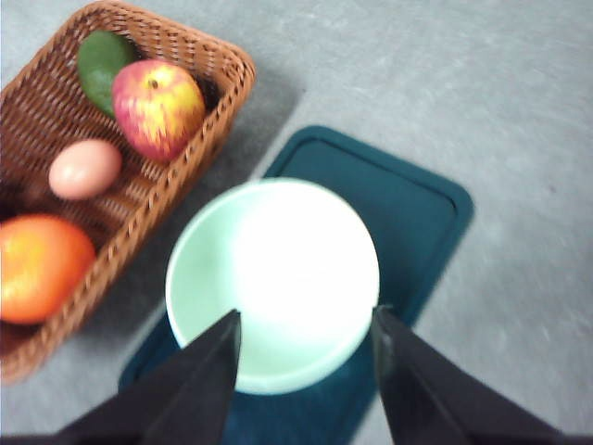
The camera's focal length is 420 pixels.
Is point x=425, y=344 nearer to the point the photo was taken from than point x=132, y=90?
Yes

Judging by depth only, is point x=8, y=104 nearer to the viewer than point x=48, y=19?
Yes

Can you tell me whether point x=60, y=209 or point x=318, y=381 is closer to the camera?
Point x=318, y=381

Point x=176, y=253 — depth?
Roughly 10.2 in

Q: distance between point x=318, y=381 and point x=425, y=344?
Roughly 7.9 in

